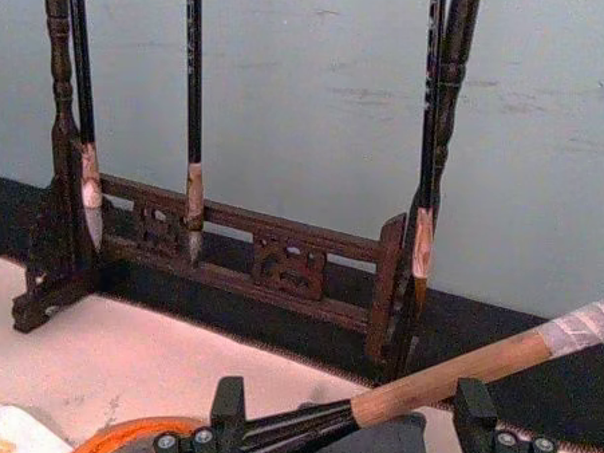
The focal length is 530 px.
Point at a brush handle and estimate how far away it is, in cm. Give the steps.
Location: (601, 320)
Endpoints: (487, 346), (499, 378)
Apparent size = sqrt((499 - 487)^2 + (378 - 346)^2) = 34 px
Actual size: about 1.3 cm
Distance = focal length * actual size / apparent size = 530 * 1.3 / 34 = 20.3 cm
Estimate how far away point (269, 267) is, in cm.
33.6
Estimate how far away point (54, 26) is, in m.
0.33
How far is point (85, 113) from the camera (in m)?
0.33
